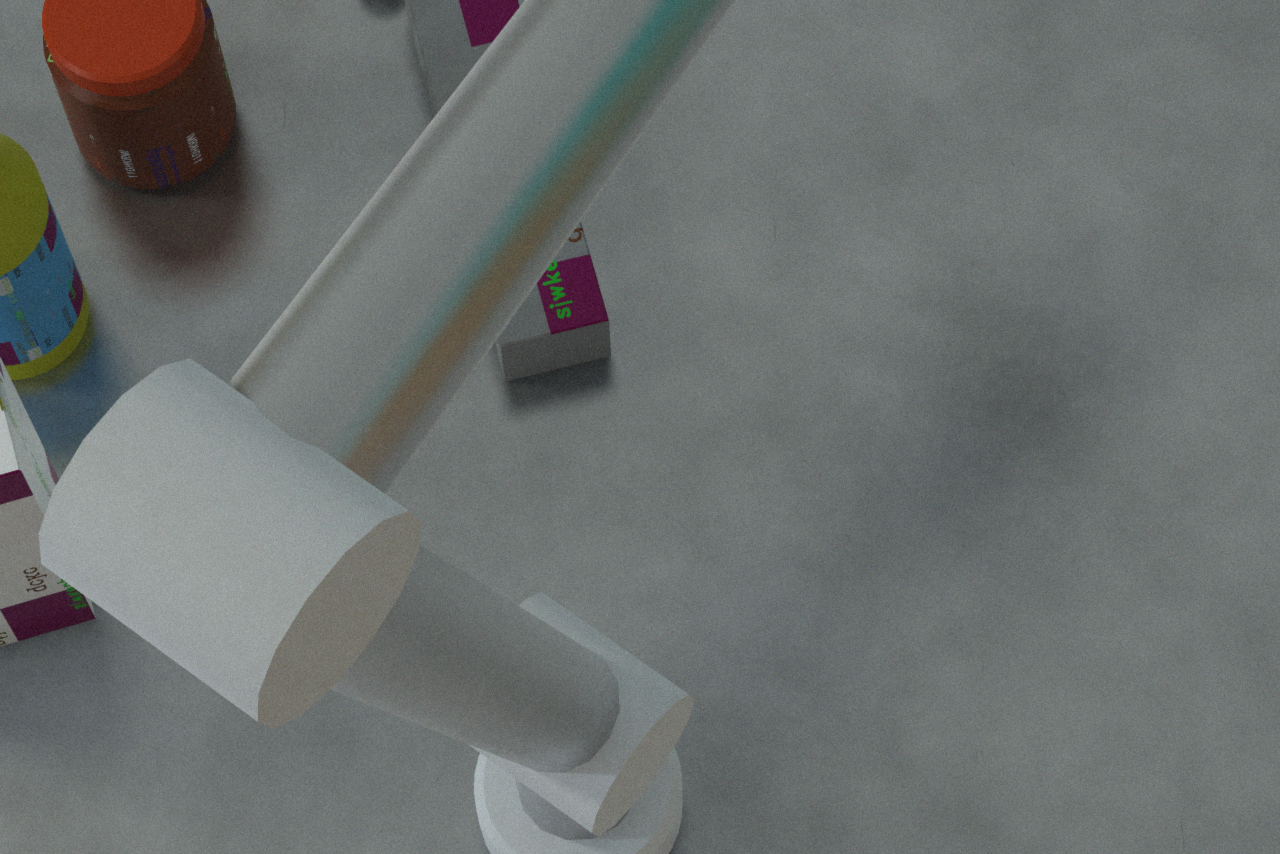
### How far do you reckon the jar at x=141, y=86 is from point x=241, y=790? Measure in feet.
It's about 1 ft.

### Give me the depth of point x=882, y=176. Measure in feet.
I'd say 5 ft.

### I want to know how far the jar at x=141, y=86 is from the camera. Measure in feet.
4 ft, roughly.

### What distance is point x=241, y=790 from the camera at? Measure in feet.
Roughly 4 ft from the viewpoint.

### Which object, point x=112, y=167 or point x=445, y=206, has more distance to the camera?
Point x=112, y=167 is further.

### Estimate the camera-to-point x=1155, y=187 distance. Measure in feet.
Maybe 5 ft.

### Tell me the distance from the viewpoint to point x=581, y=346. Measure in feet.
4 ft or so.

